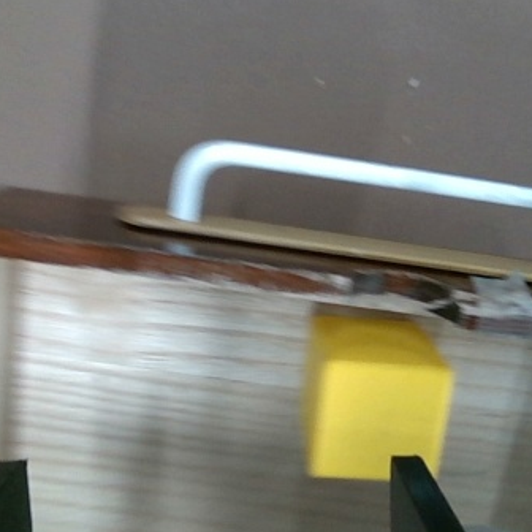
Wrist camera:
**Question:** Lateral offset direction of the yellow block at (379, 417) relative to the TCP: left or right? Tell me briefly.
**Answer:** Right, I think.

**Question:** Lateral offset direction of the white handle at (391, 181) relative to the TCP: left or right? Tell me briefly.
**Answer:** Right, I think.

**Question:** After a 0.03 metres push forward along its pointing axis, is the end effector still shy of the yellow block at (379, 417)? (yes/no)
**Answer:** Yes.

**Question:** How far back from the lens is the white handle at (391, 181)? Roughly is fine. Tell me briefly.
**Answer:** It's roughly 0.22 metres from the lens.

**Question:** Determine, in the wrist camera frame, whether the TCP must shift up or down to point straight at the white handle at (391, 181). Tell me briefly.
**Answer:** It has to go up to point at the white handle at (391, 181).

